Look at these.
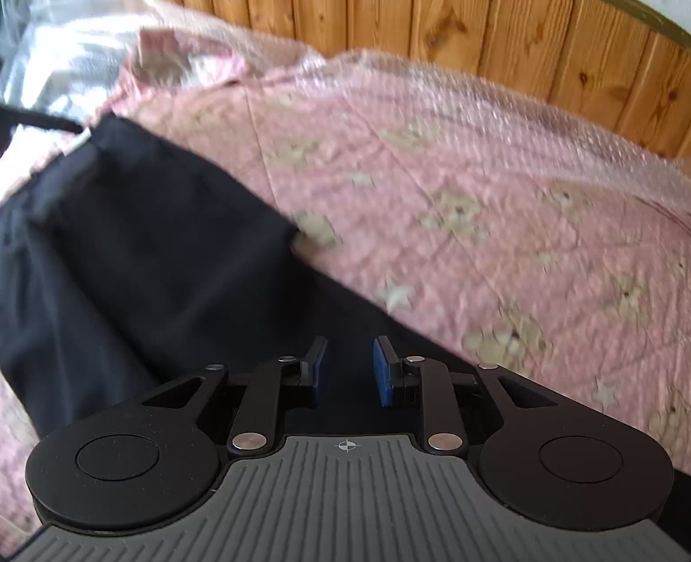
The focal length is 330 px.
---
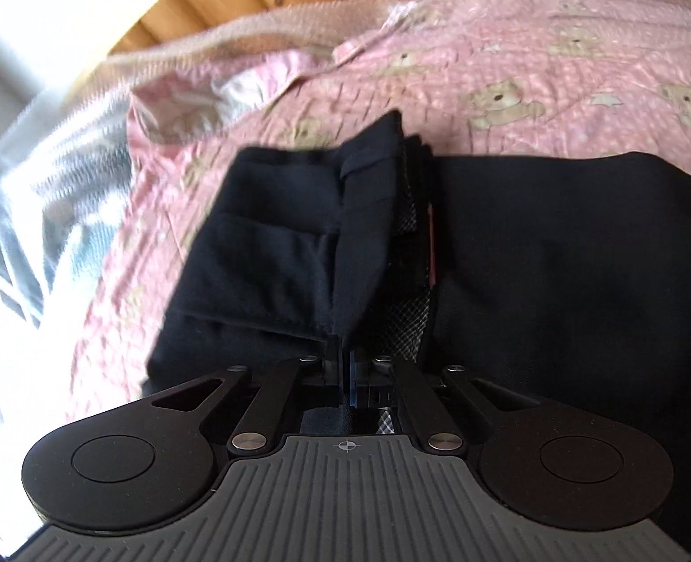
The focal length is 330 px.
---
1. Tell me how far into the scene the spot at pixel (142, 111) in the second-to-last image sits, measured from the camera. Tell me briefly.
Roughly 36.0 centimeters from the viewpoint.
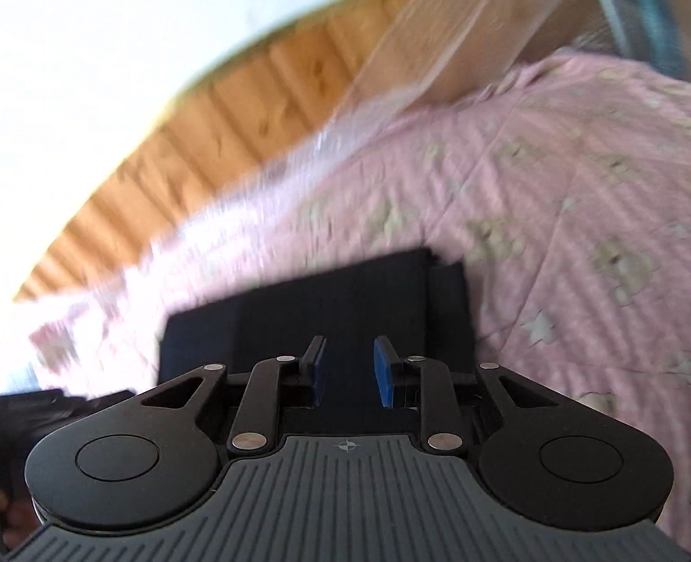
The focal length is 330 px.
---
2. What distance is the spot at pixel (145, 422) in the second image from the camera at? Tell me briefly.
Roughly 6.1 centimeters from the viewpoint.
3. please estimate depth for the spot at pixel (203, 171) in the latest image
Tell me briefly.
Maybe 39.6 centimeters.
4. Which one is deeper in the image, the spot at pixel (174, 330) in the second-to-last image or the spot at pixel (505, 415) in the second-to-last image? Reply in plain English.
Looks like the spot at pixel (174, 330) in the second-to-last image.
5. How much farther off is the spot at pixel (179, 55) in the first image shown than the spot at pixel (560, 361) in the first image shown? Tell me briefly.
19.7 centimeters.
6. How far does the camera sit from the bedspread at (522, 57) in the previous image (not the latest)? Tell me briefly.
Roughly 16.2 centimeters from the viewpoint.
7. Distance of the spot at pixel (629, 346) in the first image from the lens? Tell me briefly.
Roughly 16.8 centimeters.
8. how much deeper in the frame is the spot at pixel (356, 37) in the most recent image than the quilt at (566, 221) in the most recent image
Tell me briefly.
Around 12.0 centimeters, I think.
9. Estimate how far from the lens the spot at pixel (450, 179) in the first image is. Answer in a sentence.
It's about 25.0 centimeters away.
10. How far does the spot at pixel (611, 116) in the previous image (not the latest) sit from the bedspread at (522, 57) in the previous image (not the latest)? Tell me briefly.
Looks like 8.0 centimeters.
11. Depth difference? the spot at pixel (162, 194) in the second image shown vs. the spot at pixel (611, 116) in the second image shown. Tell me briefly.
By about 17.4 centimeters.
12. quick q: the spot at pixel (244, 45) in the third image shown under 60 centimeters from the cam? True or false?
True.
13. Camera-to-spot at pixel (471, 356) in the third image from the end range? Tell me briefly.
About 17.6 centimeters.
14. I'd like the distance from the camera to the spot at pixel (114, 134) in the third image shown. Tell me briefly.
About 33.2 centimeters.
